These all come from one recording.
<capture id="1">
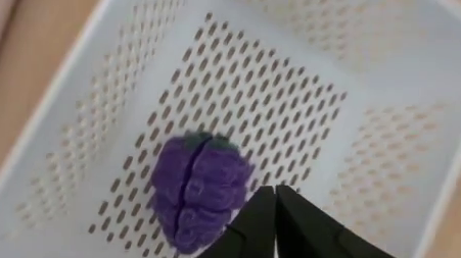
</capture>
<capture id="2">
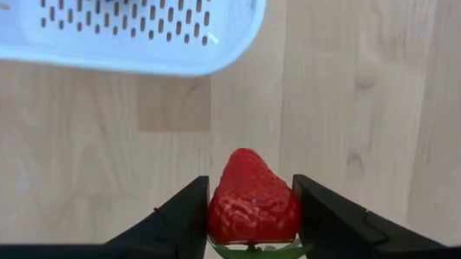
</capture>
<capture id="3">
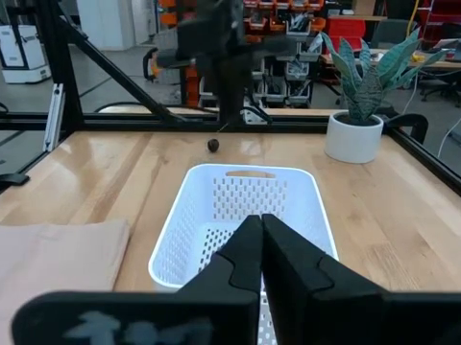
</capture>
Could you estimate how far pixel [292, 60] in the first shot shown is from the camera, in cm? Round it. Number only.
22
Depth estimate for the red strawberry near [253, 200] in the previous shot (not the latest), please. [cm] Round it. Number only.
9
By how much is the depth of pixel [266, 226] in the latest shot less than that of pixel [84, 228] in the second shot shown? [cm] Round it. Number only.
10
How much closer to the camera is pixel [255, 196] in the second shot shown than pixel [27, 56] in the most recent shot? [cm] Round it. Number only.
451
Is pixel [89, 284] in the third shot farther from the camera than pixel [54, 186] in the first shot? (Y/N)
Y.
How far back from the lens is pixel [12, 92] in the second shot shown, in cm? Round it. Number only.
18
